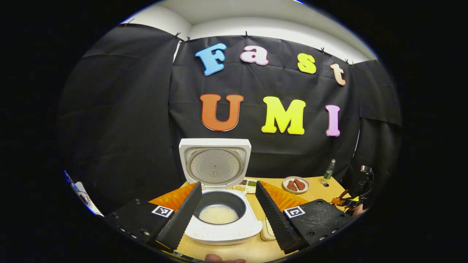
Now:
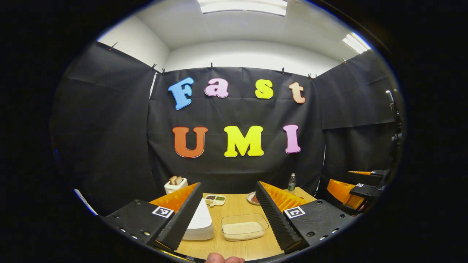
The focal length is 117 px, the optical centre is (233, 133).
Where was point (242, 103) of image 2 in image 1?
[283, 74]
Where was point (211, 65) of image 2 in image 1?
[246, 33]
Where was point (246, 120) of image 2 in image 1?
[288, 92]
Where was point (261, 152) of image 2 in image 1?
[301, 131]
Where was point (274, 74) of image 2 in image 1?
[315, 51]
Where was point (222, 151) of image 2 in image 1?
[259, 125]
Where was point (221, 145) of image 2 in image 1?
[258, 118]
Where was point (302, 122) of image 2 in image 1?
[343, 105]
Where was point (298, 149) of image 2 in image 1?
[338, 133]
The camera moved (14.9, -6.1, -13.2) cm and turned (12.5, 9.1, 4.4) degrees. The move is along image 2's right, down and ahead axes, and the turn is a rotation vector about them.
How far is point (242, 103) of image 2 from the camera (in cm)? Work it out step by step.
In image 1: (283, 74)
Lens distortion: too large to triangulate
Depth by eye ~ 100.2 cm
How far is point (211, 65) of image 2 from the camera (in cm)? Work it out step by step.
In image 1: (246, 33)
Lens distortion: too large to triangulate
Depth by eye ~ 99.8 cm
